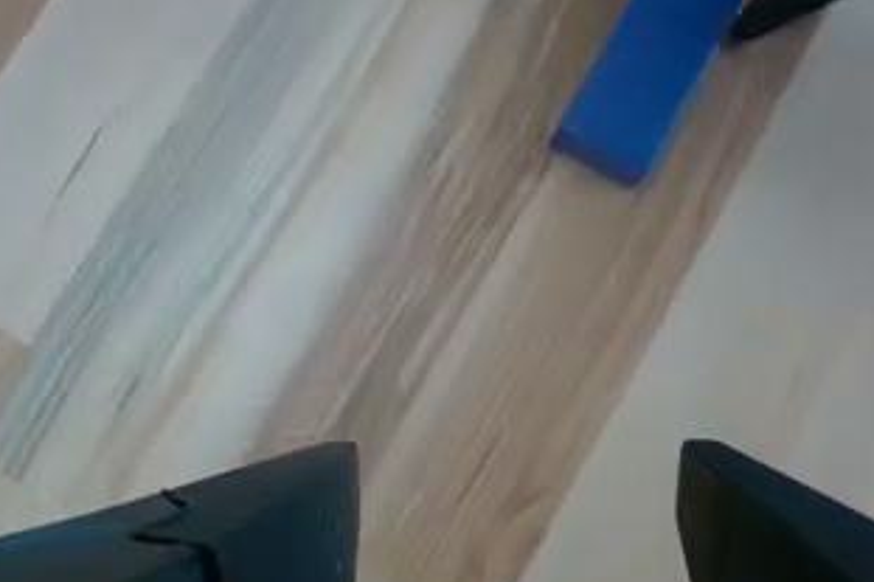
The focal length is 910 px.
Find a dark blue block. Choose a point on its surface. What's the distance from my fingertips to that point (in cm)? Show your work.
Where the fingertips would meet: at (520, 486), depth: about 11.0 cm
Dark blue block: at (616, 125), depth: about 22.7 cm
Forward = object depth - fingertip depth = 22.7 - 11.0 = 11.7 cm
Right of the fingertips: about 3.5 cm
Down from the fingertips: about -6.9 cm
Straight-line distance = sqrt(forward^2 + right^2 + down^2) = sqrt(11.7^2 + 3.5^2 + (-6.9)^2) = 14.0 cm
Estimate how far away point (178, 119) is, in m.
0.229
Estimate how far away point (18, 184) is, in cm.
22.4
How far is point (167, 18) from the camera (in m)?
0.232
